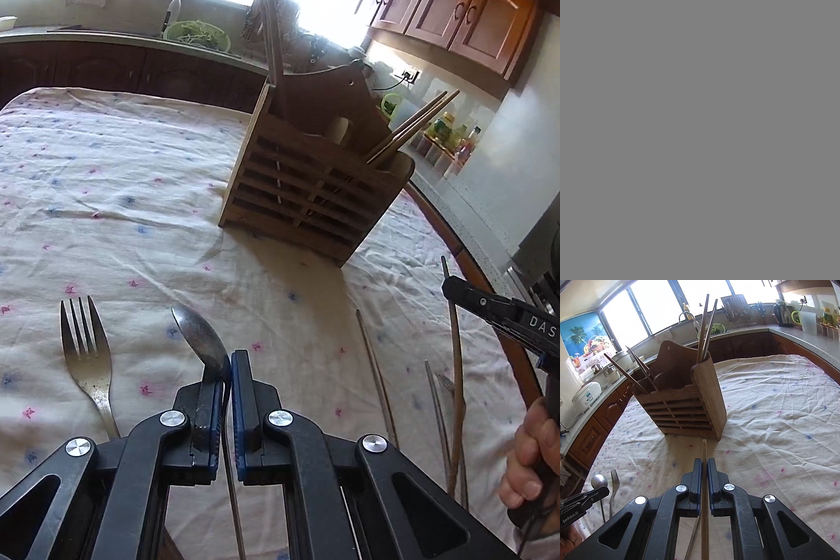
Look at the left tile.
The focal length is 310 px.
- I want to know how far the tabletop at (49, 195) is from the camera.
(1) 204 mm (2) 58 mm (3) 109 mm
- 1
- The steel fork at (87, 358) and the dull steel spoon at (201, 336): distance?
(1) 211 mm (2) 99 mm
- 2
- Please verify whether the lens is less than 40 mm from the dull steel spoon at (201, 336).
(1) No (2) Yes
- 1
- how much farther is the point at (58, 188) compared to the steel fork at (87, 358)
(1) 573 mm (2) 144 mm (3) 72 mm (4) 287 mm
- 3
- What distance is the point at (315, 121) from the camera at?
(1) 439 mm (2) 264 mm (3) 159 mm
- 2
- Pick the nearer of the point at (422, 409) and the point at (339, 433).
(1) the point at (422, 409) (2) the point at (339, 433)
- 2
